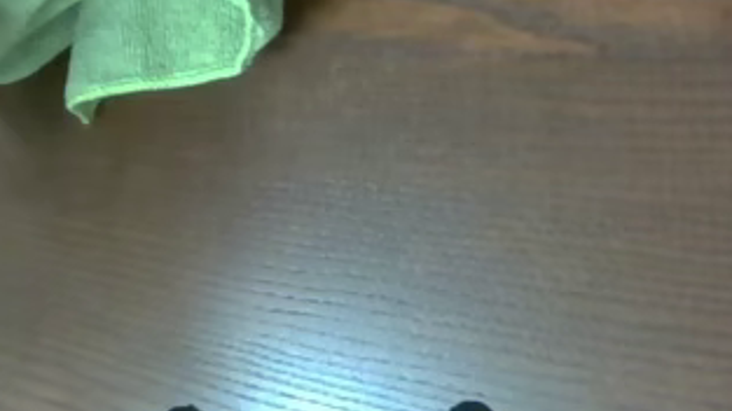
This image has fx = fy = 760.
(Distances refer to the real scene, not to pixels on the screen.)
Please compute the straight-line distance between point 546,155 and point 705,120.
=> 4.7 cm
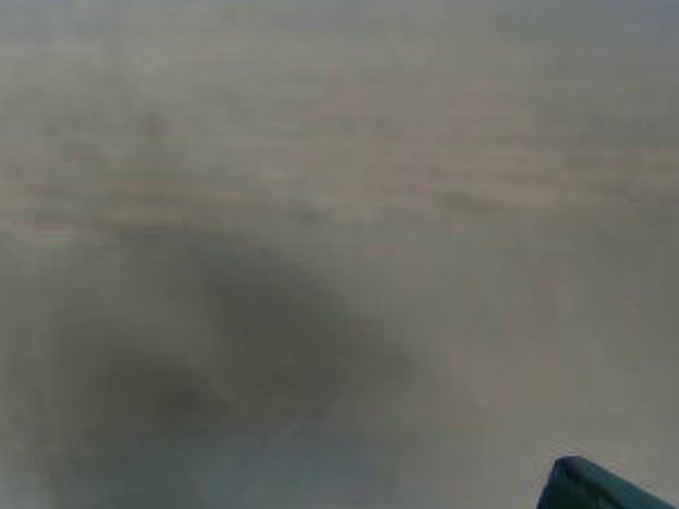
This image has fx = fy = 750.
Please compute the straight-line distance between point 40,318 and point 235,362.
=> 9.1 cm
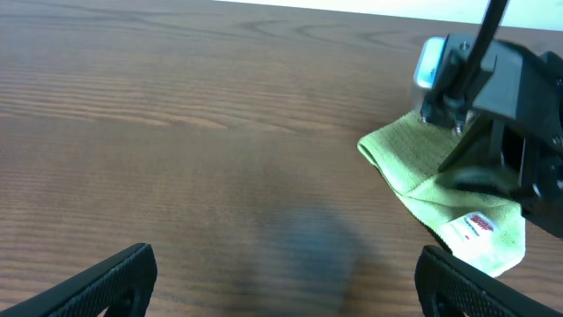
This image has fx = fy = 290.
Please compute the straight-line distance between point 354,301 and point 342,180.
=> 11.0 cm
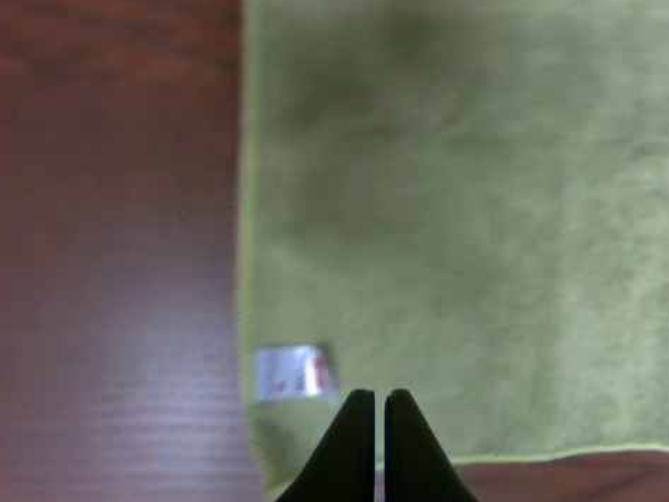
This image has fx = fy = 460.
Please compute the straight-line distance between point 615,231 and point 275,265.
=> 15.8 cm
